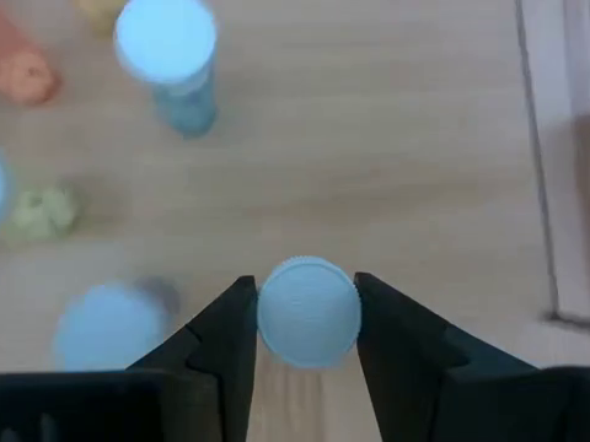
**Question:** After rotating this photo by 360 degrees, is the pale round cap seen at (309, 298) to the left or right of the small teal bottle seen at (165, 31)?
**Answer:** right

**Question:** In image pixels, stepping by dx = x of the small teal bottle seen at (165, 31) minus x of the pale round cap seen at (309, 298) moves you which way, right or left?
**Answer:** left

